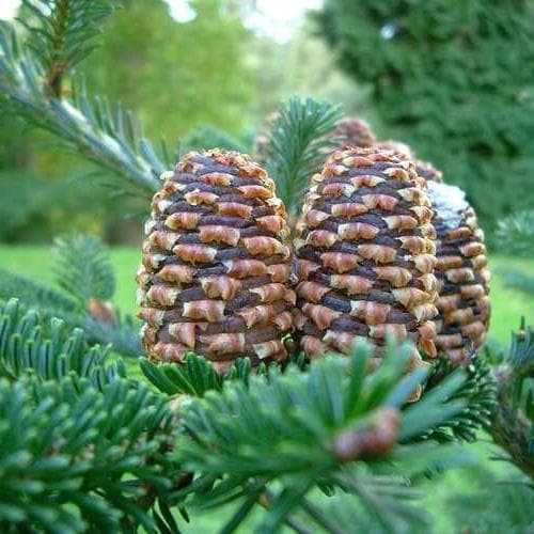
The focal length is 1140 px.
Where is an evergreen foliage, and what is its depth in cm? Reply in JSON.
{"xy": [299, 145], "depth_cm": 43.9}
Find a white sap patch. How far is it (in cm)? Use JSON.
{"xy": [448, 202], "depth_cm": 41.0}
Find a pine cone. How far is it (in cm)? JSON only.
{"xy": [366, 255], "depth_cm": 35.0}
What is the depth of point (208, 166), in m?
0.359
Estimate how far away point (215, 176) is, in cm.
35.4
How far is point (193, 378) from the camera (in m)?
0.333
